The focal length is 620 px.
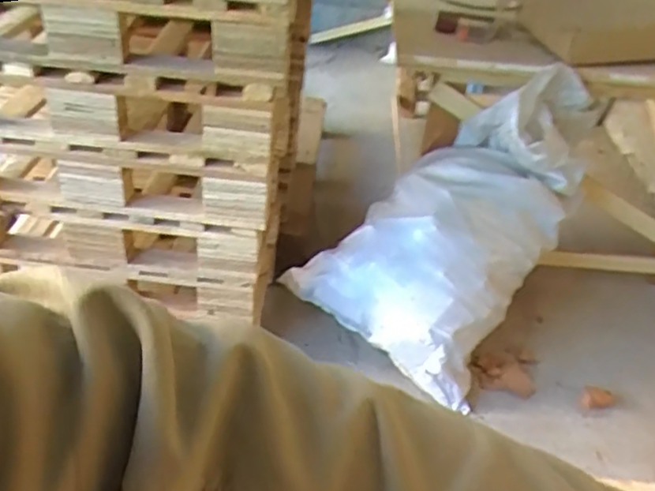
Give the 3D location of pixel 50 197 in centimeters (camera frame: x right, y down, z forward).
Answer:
(-54.4, -9.4, 121.3)

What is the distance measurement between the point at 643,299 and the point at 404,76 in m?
1.333

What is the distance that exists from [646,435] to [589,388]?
0.493 ft

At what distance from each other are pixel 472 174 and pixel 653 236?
2.090 ft

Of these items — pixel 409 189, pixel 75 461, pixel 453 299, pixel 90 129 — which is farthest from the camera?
pixel 409 189

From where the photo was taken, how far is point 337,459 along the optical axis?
231 mm

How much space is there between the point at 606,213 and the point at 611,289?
0.215m

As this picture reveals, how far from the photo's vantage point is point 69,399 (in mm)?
204

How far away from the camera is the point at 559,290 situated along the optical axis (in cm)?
171.4

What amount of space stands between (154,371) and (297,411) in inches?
2.21

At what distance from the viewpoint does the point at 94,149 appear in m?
1.150

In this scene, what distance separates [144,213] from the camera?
124.6 centimetres

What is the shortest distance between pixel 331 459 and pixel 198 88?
103.1 cm

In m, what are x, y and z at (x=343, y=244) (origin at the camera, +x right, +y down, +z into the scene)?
(0.039, -0.003, 1.469)

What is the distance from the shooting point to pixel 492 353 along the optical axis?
4.897 ft

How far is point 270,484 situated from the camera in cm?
22.1

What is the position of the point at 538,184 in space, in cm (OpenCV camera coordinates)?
(48.4, -14.0, 141.3)

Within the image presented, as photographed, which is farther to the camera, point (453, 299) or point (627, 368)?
point (627, 368)

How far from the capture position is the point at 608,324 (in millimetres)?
1605

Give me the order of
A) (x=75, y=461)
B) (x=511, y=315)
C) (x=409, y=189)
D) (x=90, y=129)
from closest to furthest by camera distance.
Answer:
(x=75, y=461), (x=90, y=129), (x=409, y=189), (x=511, y=315)

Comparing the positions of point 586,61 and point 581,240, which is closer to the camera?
point 586,61

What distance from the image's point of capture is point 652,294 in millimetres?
1704
